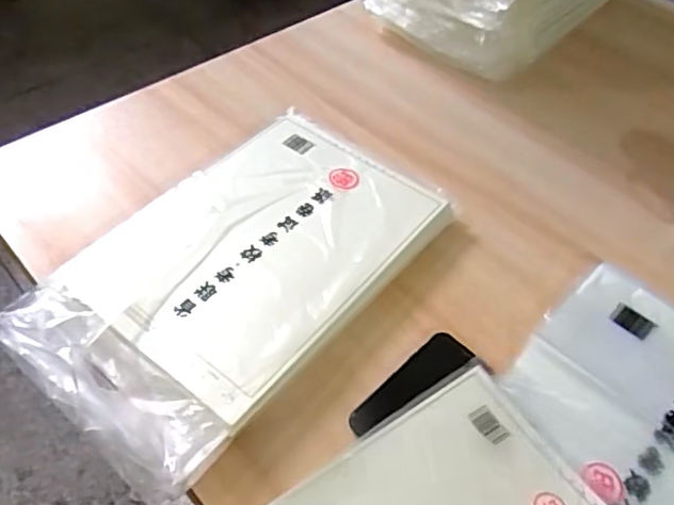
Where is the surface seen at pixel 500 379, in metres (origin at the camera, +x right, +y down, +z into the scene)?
(0.164, 0.128, 0.623)

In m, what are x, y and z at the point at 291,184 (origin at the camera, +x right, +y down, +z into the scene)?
(-0.056, -0.084, 0.763)

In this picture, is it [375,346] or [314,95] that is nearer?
[375,346]

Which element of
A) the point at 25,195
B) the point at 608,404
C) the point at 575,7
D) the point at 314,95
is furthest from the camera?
the point at 575,7

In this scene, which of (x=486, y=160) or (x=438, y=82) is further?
(x=438, y=82)

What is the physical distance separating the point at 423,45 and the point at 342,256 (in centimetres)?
48.5

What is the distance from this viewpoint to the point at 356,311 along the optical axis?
672 millimetres

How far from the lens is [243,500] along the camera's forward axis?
55.8 cm

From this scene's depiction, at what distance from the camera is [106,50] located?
2.40 m

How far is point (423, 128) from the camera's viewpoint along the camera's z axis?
0.86 meters

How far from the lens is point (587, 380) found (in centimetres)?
63.0

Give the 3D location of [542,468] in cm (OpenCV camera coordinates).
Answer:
(18.3, 19.2, 55.5)

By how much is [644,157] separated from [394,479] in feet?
2.05

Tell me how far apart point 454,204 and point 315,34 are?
45.7cm

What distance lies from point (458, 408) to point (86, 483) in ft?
3.57

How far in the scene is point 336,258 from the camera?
69.2cm

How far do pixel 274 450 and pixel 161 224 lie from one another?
0.29 m

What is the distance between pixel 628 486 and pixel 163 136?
0.70m

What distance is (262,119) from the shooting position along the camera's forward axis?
2.924 feet

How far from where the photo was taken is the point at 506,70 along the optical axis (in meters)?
0.96

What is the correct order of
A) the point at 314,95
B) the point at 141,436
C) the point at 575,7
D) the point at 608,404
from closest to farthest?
1. the point at 141,436
2. the point at 608,404
3. the point at 314,95
4. the point at 575,7

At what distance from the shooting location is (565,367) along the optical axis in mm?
639

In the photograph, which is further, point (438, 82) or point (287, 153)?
point (438, 82)
